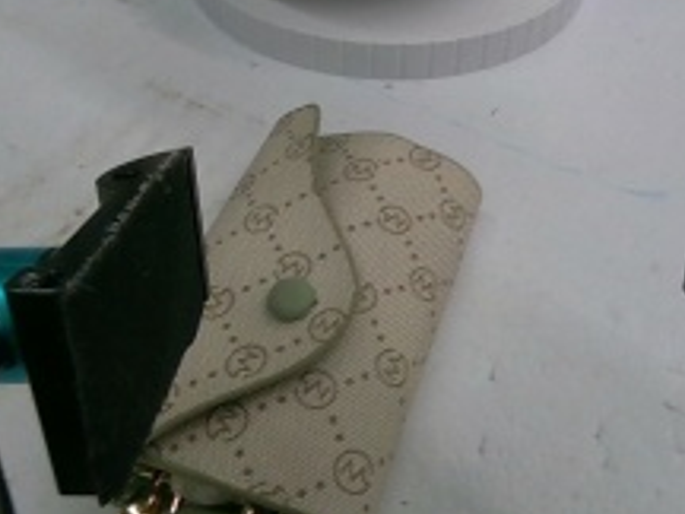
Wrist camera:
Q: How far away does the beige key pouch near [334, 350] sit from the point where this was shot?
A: around 0.15 metres
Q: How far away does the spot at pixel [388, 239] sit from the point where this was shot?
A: around 0.17 metres
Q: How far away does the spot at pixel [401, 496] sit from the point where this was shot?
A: around 0.16 metres
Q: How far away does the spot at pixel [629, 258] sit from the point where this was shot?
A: around 0.19 metres
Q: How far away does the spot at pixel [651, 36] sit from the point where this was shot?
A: around 0.26 metres
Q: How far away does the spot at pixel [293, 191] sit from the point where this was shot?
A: around 0.17 metres
